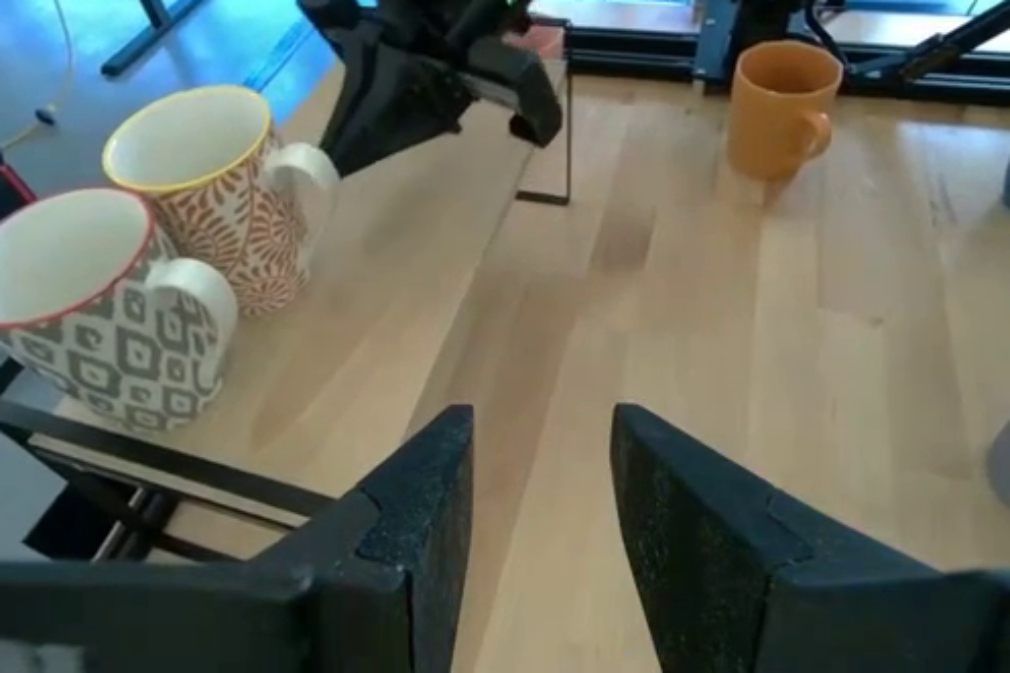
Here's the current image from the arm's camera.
> Measuring horizontal pixel position from the image's left edge, is the amber orange mug at (787,72) farther from that edge than the red-rimmed mug at (110,314)?
Yes.
> Does a tool sliding straight from the red-rimmed mug at (110,314) to the amber orange mug at (787,72) move toward the image's left edge?
No.
> If both were identical tools, which would look larger to this wrist camera, the amber orange mug at (787,72) or the handle at (181,275)?
The handle.
